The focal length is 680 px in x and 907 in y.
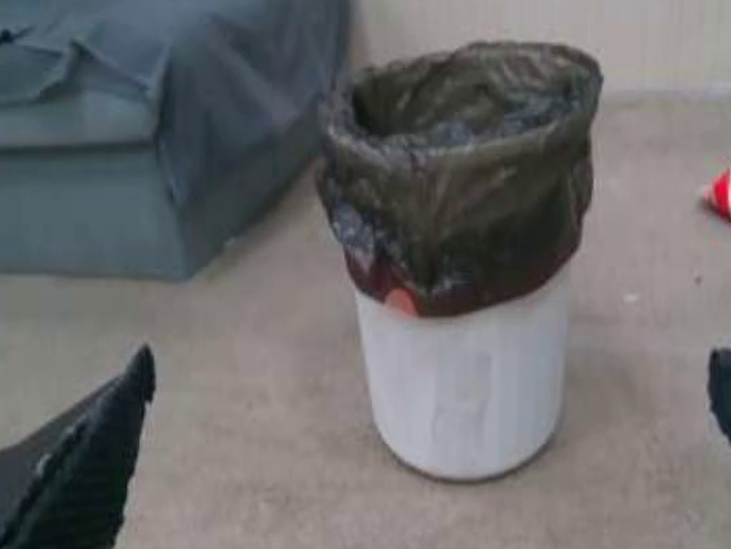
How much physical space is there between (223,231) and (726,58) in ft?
3.682

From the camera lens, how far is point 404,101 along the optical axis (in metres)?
0.764

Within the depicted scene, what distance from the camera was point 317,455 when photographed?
0.734 m

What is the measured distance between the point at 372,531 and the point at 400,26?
1.254m

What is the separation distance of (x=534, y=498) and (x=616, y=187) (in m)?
0.669

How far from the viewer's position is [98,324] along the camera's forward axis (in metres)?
1.033

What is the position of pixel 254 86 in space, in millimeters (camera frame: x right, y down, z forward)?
(-183, -231, 1155)

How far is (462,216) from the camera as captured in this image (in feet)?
1.808

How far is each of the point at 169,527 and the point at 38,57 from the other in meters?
0.595

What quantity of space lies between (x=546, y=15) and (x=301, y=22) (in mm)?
592

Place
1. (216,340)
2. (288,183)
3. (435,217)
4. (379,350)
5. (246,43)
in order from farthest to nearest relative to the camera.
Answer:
(288,183)
(246,43)
(216,340)
(379,350)
(435,217)

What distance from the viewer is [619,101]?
1557 millimetres

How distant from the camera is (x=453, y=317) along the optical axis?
1.917 feet

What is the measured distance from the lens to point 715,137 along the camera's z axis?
1.322m

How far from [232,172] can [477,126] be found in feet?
1.810

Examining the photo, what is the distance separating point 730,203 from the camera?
101.6cm

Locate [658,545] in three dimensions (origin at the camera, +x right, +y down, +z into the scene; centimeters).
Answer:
(25.4, 17.7, 57.5)

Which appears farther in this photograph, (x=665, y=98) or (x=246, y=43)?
(x=665, y=98)

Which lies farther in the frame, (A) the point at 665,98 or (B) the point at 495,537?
(A) the point at 665,98

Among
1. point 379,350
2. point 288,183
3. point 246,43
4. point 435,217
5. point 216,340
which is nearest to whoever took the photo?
point 435,217

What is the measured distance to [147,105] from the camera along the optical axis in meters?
0.953

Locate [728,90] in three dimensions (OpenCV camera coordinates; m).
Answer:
(0.803, -0.302, 1.524)
